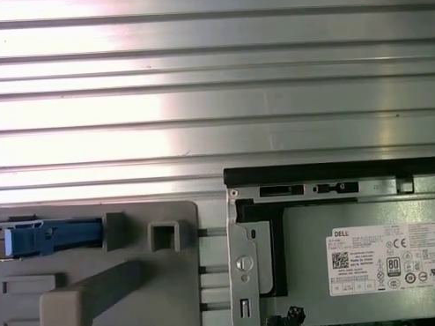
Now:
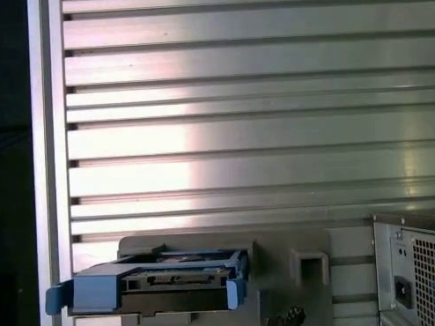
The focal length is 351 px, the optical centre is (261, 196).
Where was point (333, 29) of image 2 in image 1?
[205, 7]
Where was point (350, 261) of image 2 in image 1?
[219, 232]
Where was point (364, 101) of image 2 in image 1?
[235, 77]
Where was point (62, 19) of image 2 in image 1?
out of view
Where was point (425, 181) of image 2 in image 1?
[293, 154]
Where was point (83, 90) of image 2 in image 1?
out of view
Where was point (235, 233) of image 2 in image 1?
[105, 205]
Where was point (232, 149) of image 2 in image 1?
[105, 123]
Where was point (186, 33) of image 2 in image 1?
[62, 11]
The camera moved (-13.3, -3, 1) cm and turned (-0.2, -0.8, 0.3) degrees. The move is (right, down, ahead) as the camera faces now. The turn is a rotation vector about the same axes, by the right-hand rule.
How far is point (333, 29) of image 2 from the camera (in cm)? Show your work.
In image 1: (205, 7)
Lens distortion: small
With the camera's turn undone = (205, 7) rotated by (0.2, 0.8, -0.3) degrees = (209, 6)
Shift in x = 209 - 333 = -124 px
Pixels from centre = 209 - 261 = -52 px
Depth = (focal length × move right - pixels from centre × move ahead) / shift = (351 × (-13.3) - (-52) × 1) / (-124) = (-4668.3 - (-52)) / (-124) = -4616.3 / (-124) = 37.2 cm
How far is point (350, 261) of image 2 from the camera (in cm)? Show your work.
In image 1: (219, 232)
Lens distortion: small
With the camera's turn undone = (219, 232) rotated by (0.2, 0.8, -0.3) degrees = (224, 231)
Shift in x = 224 - 350 = -126 px
Pixels from centre = 224 - 261 = -37 px
Depth = (focal length × move right - pixels from centre × move ahead) / shift = (351 × (-13.3) - (-37) × 1) / (-126) = (-4668.3 - (-37)) / (-126) = -4631.3 / (-126) = 36.8 cm
